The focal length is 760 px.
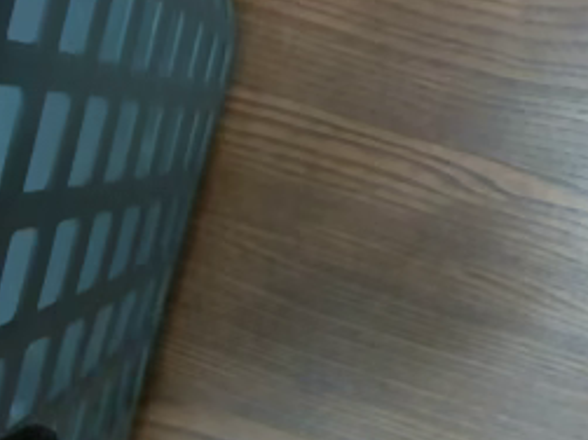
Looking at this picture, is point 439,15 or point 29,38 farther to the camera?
point 439,15

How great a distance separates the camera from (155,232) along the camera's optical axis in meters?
0.315

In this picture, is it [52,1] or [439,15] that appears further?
[439,15]

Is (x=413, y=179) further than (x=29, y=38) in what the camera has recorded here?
Yes

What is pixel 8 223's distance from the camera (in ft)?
0.664

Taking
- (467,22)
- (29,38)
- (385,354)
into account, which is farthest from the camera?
(385,354)

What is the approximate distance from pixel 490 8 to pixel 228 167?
0.501ft

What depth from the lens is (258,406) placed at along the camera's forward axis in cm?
40.3

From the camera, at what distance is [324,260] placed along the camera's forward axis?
38.9cm

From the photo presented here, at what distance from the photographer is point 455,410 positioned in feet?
1.240

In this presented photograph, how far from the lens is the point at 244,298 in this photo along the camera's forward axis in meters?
0.401

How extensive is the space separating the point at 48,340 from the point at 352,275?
6.84 inches

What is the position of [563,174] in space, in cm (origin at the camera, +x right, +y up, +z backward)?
(13.1, 2.2, -35.5)

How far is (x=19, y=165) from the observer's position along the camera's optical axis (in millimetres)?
198

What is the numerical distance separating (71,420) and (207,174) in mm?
151

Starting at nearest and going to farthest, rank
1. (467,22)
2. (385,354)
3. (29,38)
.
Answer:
1. (29,38)
2. (467,22)
3. (385,354)

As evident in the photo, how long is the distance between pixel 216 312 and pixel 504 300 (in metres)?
0.146

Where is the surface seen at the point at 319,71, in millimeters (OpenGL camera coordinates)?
(14, 74, -382)

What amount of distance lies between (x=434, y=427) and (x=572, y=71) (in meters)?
0.191

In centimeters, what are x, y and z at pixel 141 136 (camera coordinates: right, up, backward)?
(-4.9, 2.8, -27.0)

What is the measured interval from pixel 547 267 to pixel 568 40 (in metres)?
0.112

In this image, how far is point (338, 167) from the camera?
383mm

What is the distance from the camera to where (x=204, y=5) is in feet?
0.982
